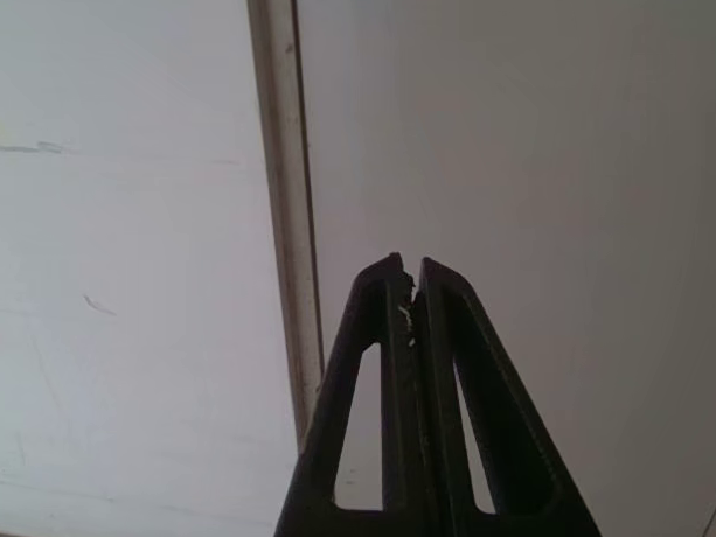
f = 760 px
<question>Is it the plain grey-white door at <585, 179> or pixel <576, 365> that's farther from the camera? Use a full sentence.</question>
<answer>Between the plain grey-white door at <585, 179> and pixel <576, 365>, the object deeper in the scene is pixel <576, 365>.</answer>
<question>the depth at pixel <29, 495>? Use a full sentence.</question>
<answer>From the viewpoint of this photo, pixel <29, 495> is 1.137 metres away.</answer>
<question>Give me the depth of pixel <301, 39>. Use a full sentence.</question>
<answer>In this image, the depth of pixel <301, 39> is roughly 0.684 metres.</answer>
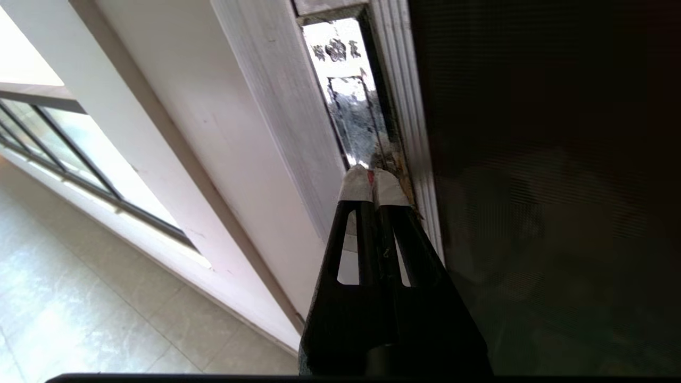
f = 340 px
<question>Is it pixel <132, 262> or pixel <198, 352> that's farther from the camera? Use a full sentence.</question>
<answer>Between pixel <132, 262> and pixel <198, 352>, the object deeper in the scene is pixel <132, 262>.</answer>
<question>the depth at pixel <223, 218>? Use a full sentence.</question>
<answer>From the viewpoint of this photo, pixel <223, 218> is 0.897 metres away.</answer>
<question>Give me the depth of pixel <254, 310>. Use a full sentence.</question>
<answer>In this image, the depth of pixel <254, 310> is roughly 1.404 metres.</answer>
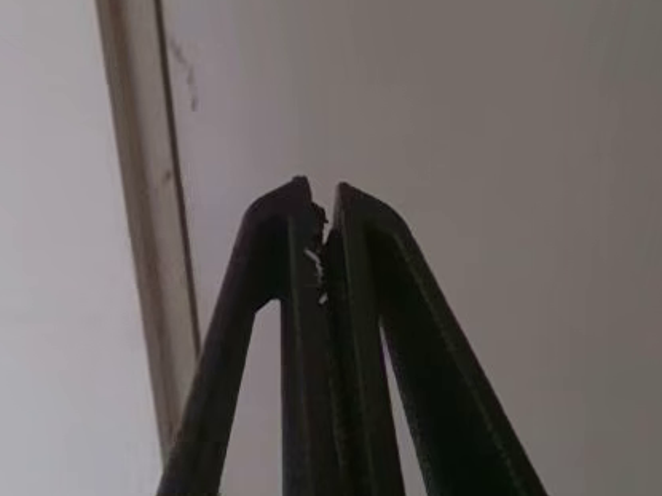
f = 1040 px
<question>Is it pixel <166, 391> or pixel <369, 62> that's farther from the camera? Use a full sentence.</question>
<answer>Between pixel <166, 391> and pixel <369, 62>, the object deeper in the scene is pixel <166, 391>.</answer>
<question>the depth at the plain grey-white door at <562, 157>? Use a full sentence.</question>
<answer>From the viewpoint of this photo, the plain grey-white door at <562, 157> is 0.709 metres away.</answer>
<question>Give me the depth of pixel <115, 410>. Use a full sentence.</question>
<answer>In this image, the depth of pixel <115, 410> is roughly 0.799 metres.</answer>
